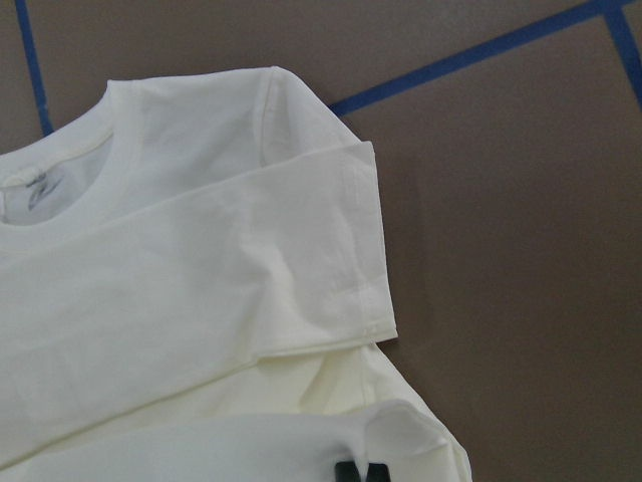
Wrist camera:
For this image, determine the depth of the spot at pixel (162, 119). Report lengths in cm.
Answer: Depth: 34.2 cm.
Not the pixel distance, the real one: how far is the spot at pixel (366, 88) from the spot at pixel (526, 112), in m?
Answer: Straight line: 0.099 m.
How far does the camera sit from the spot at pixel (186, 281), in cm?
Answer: I'd say 32.1 cm.
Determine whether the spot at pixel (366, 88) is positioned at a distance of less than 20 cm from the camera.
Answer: no
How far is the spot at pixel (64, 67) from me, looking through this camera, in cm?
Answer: Somewhere near 37.0 cm.
